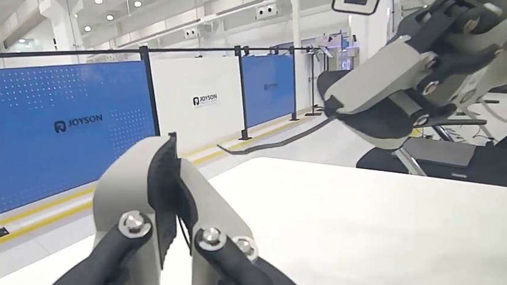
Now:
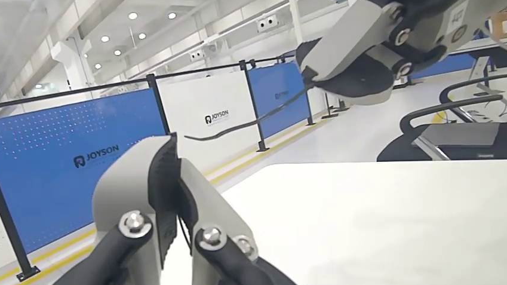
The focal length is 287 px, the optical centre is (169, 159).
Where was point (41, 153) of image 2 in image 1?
[21, 113]
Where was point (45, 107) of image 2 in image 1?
[28, 65]
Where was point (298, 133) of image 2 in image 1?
[281, 126]
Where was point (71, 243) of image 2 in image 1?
[44, 209]
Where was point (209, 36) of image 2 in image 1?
[207, 15]
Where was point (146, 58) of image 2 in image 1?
[138, 28]
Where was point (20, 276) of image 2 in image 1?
out of view
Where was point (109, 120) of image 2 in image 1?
[96, 89]
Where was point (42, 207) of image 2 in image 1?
[16, 169]
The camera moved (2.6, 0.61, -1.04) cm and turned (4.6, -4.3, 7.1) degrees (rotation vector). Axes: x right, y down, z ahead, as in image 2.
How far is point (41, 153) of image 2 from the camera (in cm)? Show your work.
Match in image 1: (21, 113)
Lens distortion: small
Corrected for the turn = (21, 113) rotated by (-4.6, 4.3, -7.1) degrees = (45, 154)
Shift in x = 45 − 41 = 4 px, too small to triangulate
Depth ≈ 208.5 cm
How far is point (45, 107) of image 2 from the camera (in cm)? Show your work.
Match in image 1: (28, 65)
Lens distortion: small
Corrected for the turn = (28, 65) rotated by (-4.6, 4.3, -7.1) degrees = (48, 108)
Shift in x = 48 − 45 = 3 px, too small to triangulate
Depth ≈ 221.9 cm
